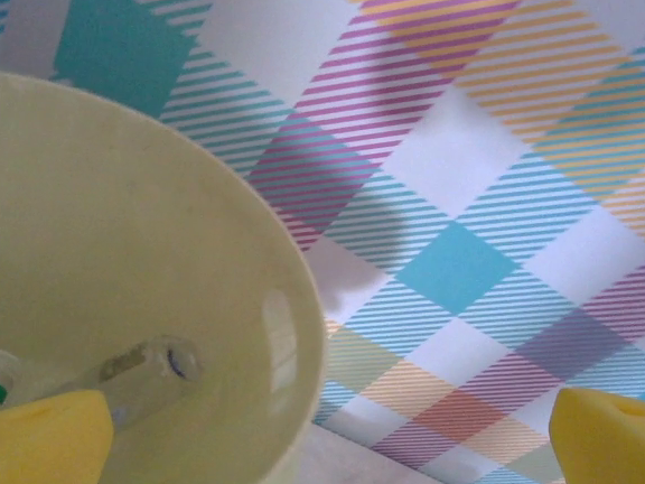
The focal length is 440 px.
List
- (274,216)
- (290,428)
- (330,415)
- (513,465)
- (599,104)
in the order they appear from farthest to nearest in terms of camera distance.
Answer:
(513,465), (330,415), (599,104), (274,216), (290,428)

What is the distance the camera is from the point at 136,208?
1.068 feet

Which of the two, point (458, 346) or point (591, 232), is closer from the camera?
point (591, 232)

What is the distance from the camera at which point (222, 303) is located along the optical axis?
32.5 centimetres

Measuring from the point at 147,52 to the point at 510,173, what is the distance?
0.31 m

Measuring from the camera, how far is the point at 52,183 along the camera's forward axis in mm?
298

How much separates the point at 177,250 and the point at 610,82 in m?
0.35

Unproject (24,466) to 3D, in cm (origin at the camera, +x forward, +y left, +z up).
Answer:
(6.9, 4.7, -3.5)

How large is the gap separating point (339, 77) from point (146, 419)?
306mm

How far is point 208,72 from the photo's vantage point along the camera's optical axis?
0.34 meters

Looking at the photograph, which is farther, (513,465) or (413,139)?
(513,465)

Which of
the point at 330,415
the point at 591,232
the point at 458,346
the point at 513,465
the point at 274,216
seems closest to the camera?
the point at 274,216

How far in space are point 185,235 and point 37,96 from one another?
0.13 meters

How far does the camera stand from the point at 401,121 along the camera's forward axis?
0.35 m

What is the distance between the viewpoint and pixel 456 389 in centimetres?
53.8

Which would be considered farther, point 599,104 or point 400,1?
point 599,104

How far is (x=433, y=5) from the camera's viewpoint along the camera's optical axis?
0.996 feet

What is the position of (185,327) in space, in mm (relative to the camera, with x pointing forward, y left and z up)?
(347, 108, -68)

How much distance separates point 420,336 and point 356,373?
3.86 inches

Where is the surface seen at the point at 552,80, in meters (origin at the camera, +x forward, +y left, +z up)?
(0.325, -0.172, 0.121)

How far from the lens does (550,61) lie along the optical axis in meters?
0.32

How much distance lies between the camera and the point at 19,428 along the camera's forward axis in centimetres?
7.4

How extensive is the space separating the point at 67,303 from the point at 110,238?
75 millimetres
